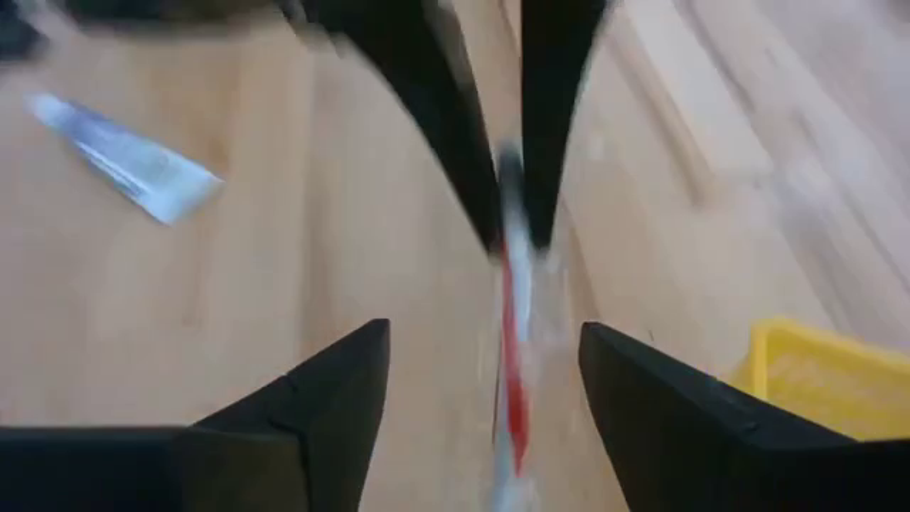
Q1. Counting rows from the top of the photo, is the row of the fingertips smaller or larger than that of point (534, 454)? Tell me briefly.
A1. The row number is smaller for the fingertips.

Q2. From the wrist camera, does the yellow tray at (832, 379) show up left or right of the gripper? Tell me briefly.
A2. Right.

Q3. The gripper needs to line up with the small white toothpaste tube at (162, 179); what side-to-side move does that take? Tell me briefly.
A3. Roughly 16.3 cm to the left.

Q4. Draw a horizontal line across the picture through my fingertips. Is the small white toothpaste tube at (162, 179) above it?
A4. Yes.

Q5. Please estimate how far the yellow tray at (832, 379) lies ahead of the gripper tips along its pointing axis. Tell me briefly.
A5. Around 4.1 cm forward.

